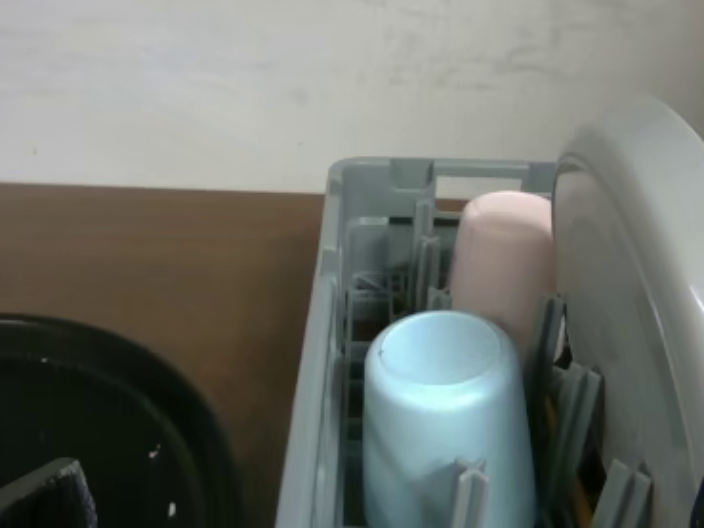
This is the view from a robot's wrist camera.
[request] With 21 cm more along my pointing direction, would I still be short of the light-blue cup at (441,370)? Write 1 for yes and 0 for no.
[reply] 0
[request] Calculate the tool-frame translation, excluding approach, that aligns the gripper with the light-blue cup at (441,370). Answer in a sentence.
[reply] Aligning the claw with the light-blue cup at (441,370) in the gripper's frame takes 2.0 cm to the right and 5.2 cm down.
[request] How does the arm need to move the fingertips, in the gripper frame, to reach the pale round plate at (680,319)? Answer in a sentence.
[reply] From the current fingertip position, the pale round plate is reached by moving 6.8 cm to the right, 0.1 cm up and 5.3 cm forward.
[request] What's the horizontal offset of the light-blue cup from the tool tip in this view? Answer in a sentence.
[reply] Taken left-right from the claw, the light-blue cup is located 2.0 cm to the right.
